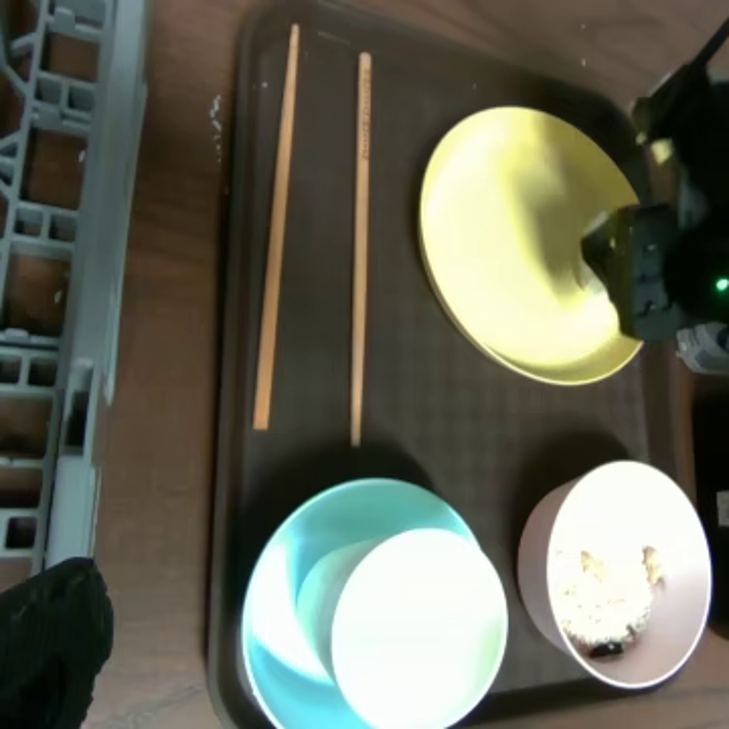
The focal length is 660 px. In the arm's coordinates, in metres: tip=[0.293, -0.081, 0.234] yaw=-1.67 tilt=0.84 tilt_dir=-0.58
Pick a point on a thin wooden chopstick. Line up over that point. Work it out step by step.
Thin wooden chopstick: pixel (290, 69)
Spot straight below the gripper: (174, 559)
Gap right in the picture ≈ 0.034 m
Gap up in the picture ≈ 0.271 m
Picture right, in the arm's axes = (cos(yaw), sin(yaw)) = (cos(-1.67), sin(-1.67)) = (-0.099, -0.995)
Picture up, in the arm's axes = (-sin(yaw), cos(yaw)) = (0.995, -0.099)
Move = gap right · picture right + gap up · picture up = 0.034 · (-0.099, -0.995) + 0.271 · (0.995, -0.099) = (0.266, -0.061) m
New position = tip + move = (0.293, -0.081) + (0.266, -0.061) = (0.559, -0.142) m
Distance to move = √(0.266² + (-0.061)²) = 0.273 m
Lined up to begin with (within 0.02 m)? 0.273 ≥ 0.02, so no
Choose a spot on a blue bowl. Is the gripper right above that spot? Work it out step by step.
Blue bowl: pixel (377, 507)
Spot straight below the gripper: (174, 559)
Gap right in the picture ≈ 0.080 m
Gap up in the picture ≈ 0.024 m
Picture right, in the arm's axes = (cos(yaw), sin(yaw)) = (cos(-1.67), sin(-1.67)) = (-0.099, -0.995)
Picture up, in the arm's axes = (-sin(yaw), cos(yaw)) = (0.995, -0.099)
Move = gap right · picture right + gap up · picture up = 0.080 · (-0.099, -0.995) + 0.024 · (0.995, -0.099) = (0.016, -0.082) m
New position = tip + move = (0.293, -0.081) + (0.016, -0.082) = (0.309, -0.163) m
Distance to move = √(0.016² + (-0.082)²) = 0.084 m
Lined up (within 0.02 m)? 0.084 ≥ 0.02, so no
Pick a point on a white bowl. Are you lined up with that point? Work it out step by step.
White bowl: pixel (624, 505)
Spot straight below the gripper: (174, 559)
Gap right in the picture ≈ 0.256 m
Gap up in the picture ≈ 0.032 m
Picture right, in the arm's axes = (cos(yaw), sin(yaw)) = (cos(-1.67), sin(-1.67)) = (-0.099, -0.995)
Picture up, in the arm's axes = (-sin(yaw), cos(yaw)) = (0.995, -0.099)
Move = gap right · picture right + gap up · picture up = 0.256 · (-0.099, -0.995) + 0.032 · (0.995, -0.099) = (0.006, -0.258) m
New position = tip + move = (0.293, -0.081) + (0.006, -0.258) = (0.299, -0.339) m
Distance to move = √(0.006² + (-0.258)²) = 0.258 m
Lined up (within 0.02 m)? 0.258 ≥ 0.02, so no
